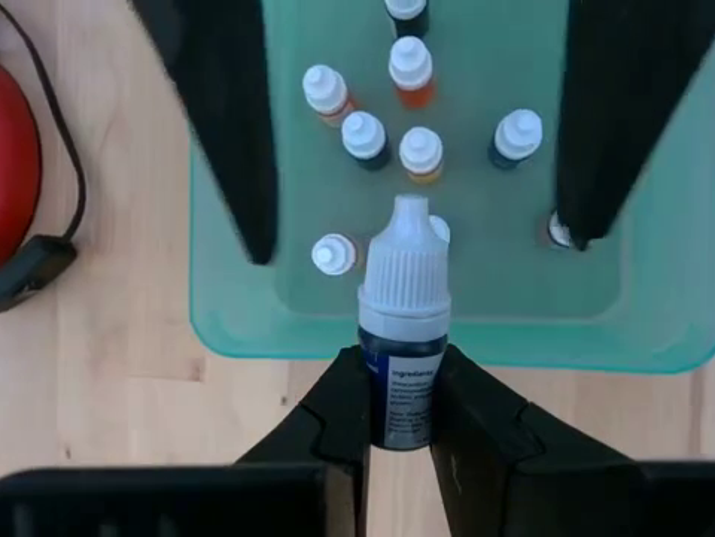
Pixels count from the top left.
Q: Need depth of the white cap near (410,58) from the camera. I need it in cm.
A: 19.1
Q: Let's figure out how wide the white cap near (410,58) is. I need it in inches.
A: 0.7
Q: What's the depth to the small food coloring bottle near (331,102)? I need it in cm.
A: 20.6
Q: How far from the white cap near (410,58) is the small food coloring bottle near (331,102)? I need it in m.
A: 0.037
